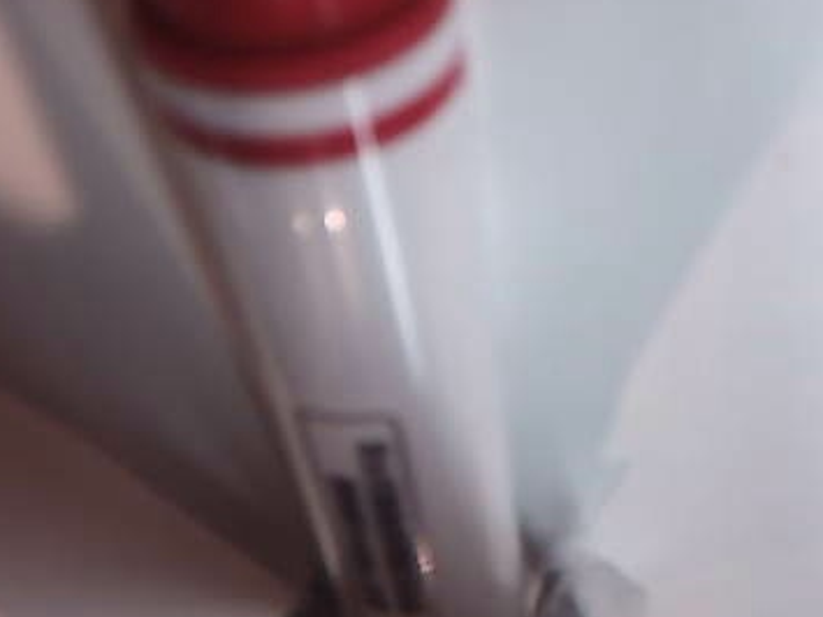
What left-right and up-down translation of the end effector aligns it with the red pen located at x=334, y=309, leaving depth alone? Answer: 0.3cm left and 4.2cm up
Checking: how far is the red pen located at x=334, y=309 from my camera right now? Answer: 6.2cm
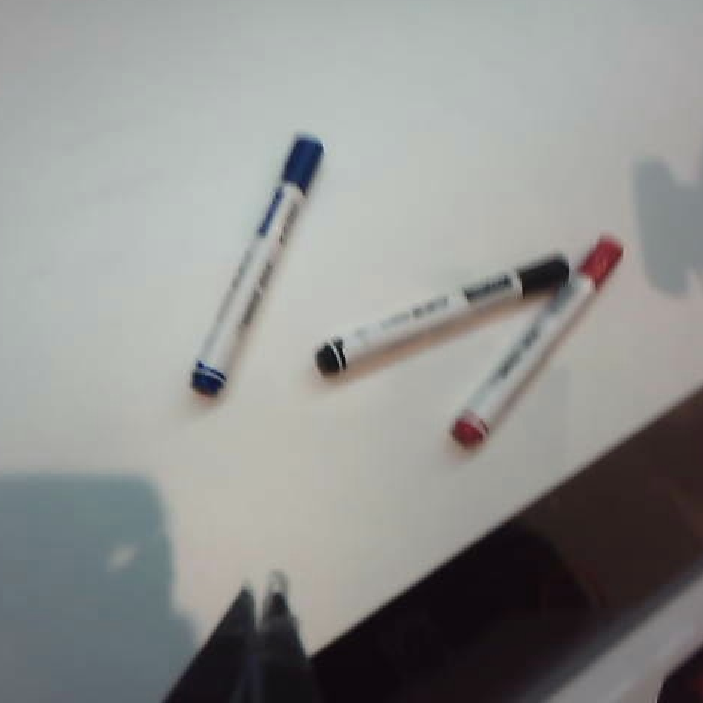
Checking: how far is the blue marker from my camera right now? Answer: 32.1cm
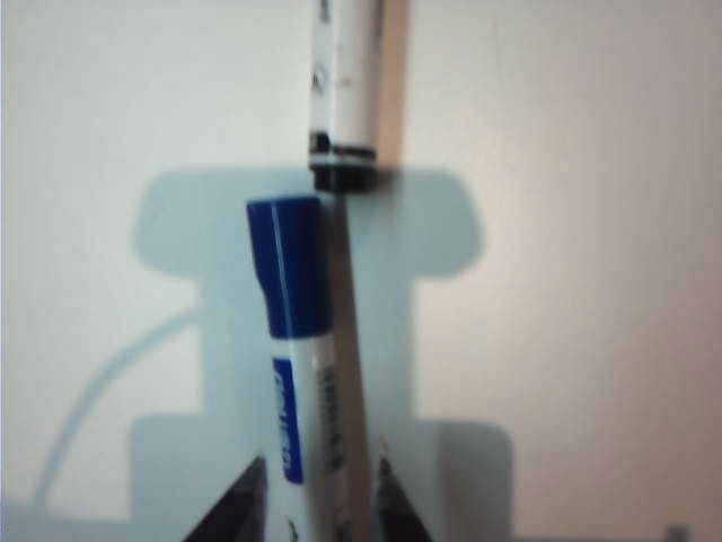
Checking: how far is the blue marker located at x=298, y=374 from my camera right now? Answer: 11.5cm
